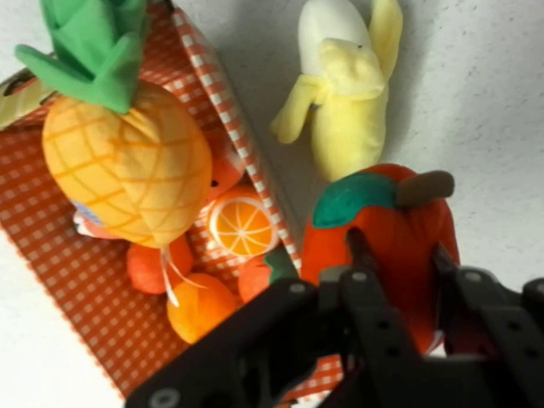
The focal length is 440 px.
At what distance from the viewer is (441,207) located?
0.160m

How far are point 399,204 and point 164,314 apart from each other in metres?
0.288

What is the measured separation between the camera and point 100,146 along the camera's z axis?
0.217 m

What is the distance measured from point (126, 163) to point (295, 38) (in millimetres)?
160

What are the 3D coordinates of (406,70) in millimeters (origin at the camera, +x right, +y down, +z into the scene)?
(95, -94, 299)

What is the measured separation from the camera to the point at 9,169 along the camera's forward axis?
0.301m

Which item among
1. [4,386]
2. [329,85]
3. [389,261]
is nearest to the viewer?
[389,261]

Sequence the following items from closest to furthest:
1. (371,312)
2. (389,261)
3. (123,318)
(371,312) → (389,261) → (123,318)

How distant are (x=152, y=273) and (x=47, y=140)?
5.98 inches

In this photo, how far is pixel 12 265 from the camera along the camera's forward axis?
0.448 metres

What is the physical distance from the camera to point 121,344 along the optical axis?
34.5cm

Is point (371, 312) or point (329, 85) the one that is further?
point (329, 85)

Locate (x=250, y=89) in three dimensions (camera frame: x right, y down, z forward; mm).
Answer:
(-16, -86, 330)

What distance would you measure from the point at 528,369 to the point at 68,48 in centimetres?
20.6

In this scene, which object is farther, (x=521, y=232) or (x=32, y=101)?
(x=521, y=232)

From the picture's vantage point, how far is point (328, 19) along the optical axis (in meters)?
0.254

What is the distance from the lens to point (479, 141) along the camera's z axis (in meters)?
0.305

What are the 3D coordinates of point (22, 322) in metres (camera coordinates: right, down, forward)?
(-0.256, 0.122, 0.474)

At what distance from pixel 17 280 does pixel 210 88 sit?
0.340m

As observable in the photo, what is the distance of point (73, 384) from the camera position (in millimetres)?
493

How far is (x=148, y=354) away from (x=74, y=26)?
26.1 cm

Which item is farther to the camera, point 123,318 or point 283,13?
point 123,318

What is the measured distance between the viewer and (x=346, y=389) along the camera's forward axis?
0.087 metres
